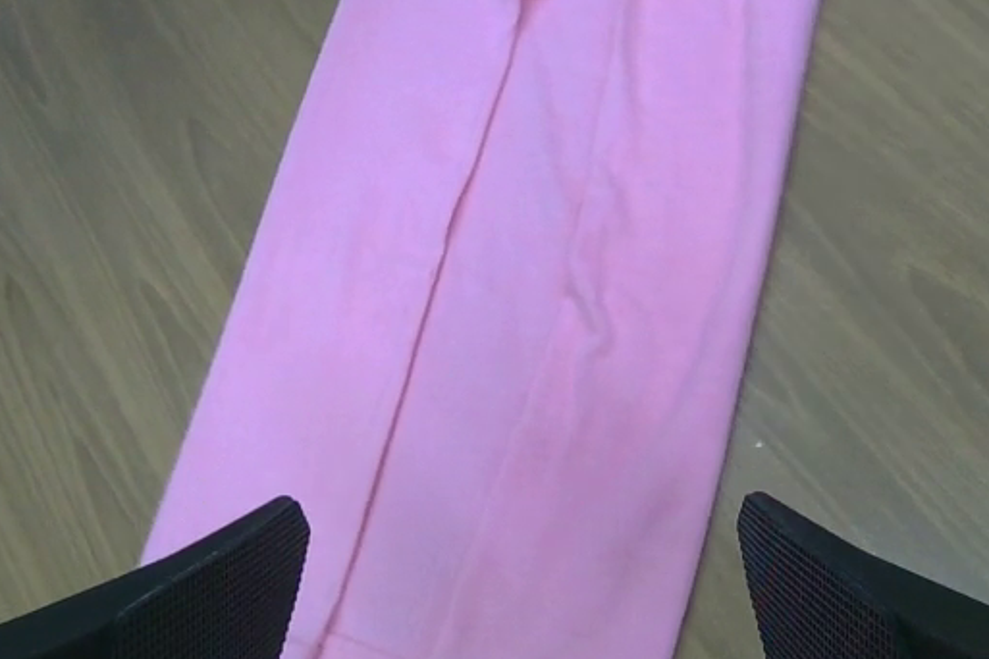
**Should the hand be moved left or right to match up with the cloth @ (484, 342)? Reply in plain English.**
From the hand's current position, the cloth @ (484, 342) is to the left.

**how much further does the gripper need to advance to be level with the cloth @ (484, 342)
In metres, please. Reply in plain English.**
The forward offset of the cloth @ (484, 342) from the gripper's fingertips along the gripper's axis is 0.162 m.

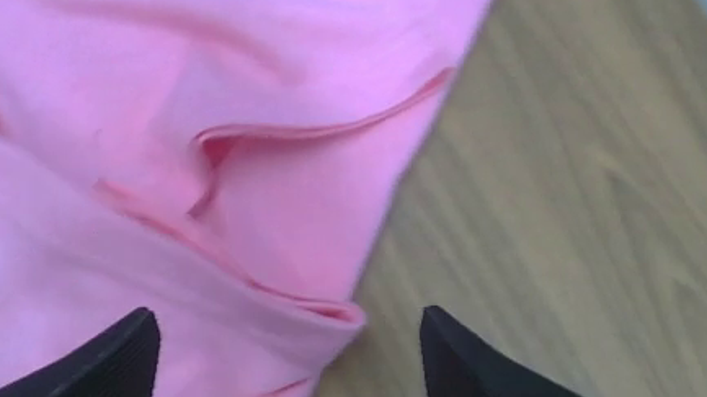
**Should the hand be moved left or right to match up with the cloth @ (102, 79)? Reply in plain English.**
From the hand's current position, the cloth @ (102, 79) is to the left.

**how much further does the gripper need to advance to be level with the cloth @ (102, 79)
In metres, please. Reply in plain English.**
The forward offset of the cloth @ (102, 79) from the gripper's fingertips along the gripper's axis is 0.116 m.

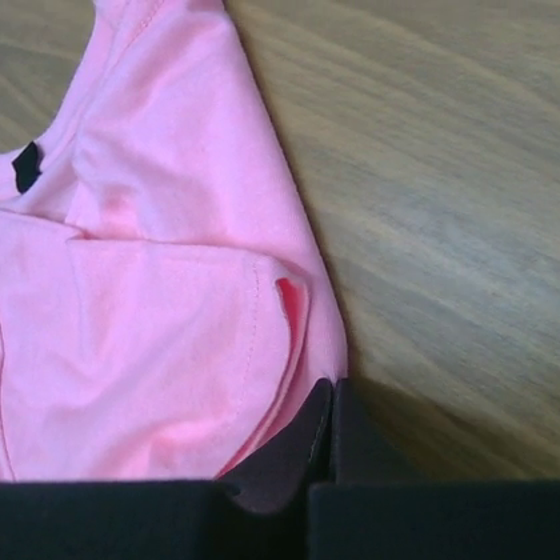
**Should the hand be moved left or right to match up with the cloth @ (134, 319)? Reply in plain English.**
From the hand's current position, the cloth @ (134, 319) is to the left.

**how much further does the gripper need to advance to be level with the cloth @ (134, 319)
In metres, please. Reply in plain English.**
The forward offset of the cloth @ (134, 319) from the gripper's fingertips along the gripper's axis is 0.045 m.

